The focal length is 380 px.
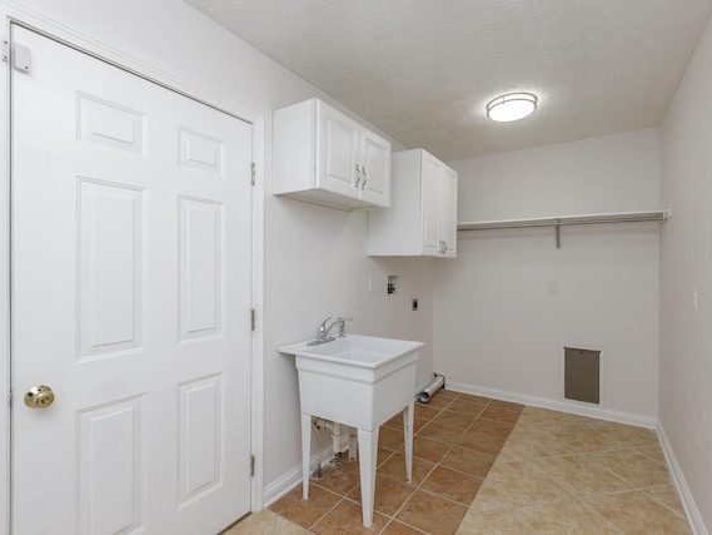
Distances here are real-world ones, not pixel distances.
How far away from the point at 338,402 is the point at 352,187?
124cm

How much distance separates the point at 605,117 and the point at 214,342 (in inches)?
128

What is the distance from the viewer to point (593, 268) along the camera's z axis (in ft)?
11.2

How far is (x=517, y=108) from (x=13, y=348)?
2951 millimetres

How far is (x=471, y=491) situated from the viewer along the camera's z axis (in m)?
2.25

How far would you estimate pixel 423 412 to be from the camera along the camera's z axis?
3.50 meters

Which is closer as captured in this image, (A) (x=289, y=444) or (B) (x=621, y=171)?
(A) (x=289, y=444)

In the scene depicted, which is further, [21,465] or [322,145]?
[322,145]

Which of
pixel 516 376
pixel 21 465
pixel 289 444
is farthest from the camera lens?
pixel 516 376

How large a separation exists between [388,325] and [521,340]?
1435 mm

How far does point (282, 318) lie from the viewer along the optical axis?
2.26 m

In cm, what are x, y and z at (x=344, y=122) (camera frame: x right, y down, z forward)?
(-6, -85, 220)

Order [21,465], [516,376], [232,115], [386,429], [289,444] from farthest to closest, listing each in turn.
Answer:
1. [516,376]
2. [386,429]
3. [289,444]
4. [232,115]
5. [21,465]

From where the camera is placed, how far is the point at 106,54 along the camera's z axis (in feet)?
4.75

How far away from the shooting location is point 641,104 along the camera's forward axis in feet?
8.78

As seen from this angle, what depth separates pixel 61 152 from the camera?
134 cm

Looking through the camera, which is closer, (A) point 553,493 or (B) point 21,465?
(B) point 21,465

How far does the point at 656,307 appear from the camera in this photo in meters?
3.16

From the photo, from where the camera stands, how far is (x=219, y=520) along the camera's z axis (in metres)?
1.90

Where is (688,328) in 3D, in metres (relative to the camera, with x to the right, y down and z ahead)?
(1.93, 0.36, 2.14)

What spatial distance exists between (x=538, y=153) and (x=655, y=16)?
1939 millimetres

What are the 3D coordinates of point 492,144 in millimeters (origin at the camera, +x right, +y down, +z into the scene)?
(1318, -1180, 3592)

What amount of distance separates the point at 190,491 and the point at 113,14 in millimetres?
2057
